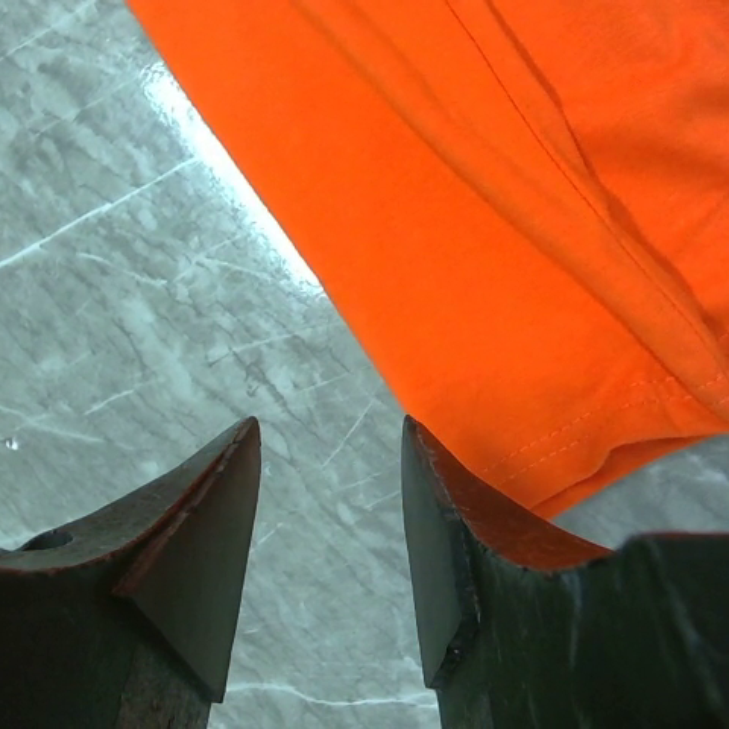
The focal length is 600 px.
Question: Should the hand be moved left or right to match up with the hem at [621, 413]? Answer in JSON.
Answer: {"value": "right"}

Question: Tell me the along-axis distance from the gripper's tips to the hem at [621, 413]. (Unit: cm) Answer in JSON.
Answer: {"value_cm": 2.2}

